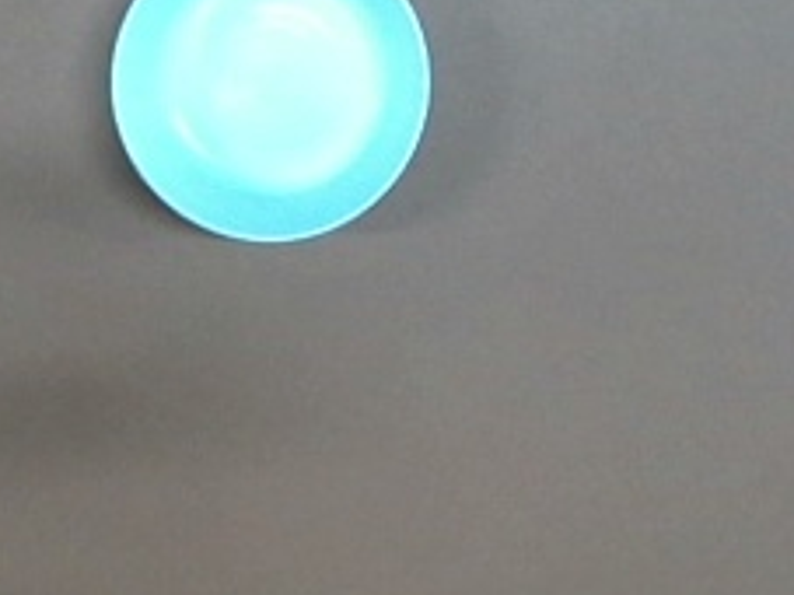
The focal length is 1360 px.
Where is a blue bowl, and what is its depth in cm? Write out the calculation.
Position in the image: (274, 71)
Edge pixels: (113, 82), (428, 82)
Size in pixels = 428 − 113 = 315 px
Actual size ≈ 12.1 cm
Depth = focal length × actual size / size in pixels = 1360 × 12.1 / 315 = 52.2 cm
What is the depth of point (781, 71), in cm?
54.5
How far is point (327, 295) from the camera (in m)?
0.573
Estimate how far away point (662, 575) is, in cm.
58.9
